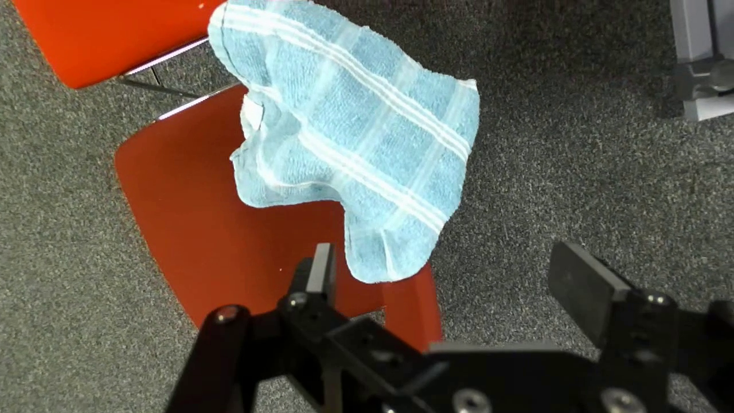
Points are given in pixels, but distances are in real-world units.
straight-line distance the point at (18,362) to the point at (121,372) - 43.5 centimeters
distance from camera to the point at (383,245) - 31.8 centimeters
distance from camera to the point at (18,362) - 147.8 centimeters
the point at (675,226) z distance from camera - 96.8 centimeters
